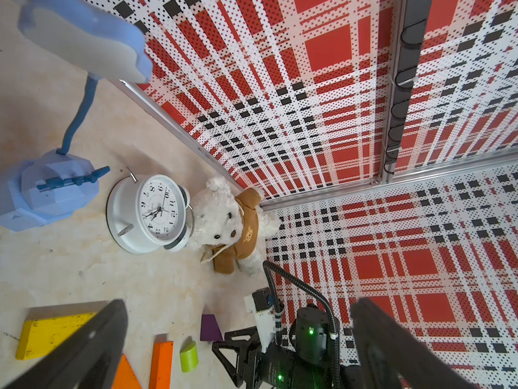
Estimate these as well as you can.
**Tell me whether the yellow bar located at (48,337) is left or right of the orange bar located at (161,364) in the image.**
Left.

**which direction in depth does the yellow bar located at (48,337) travel to get to the orange bar located at (161,364): farther from the camera or closer to it?**
Farther.

**Up or down: which image direction moves the gripper away from the yellow bar located at (48,337)?**
Up.

**Should the gripper be moved down or up in the picture so that it moves away from the orange bar located at (161,364)?**
Up.

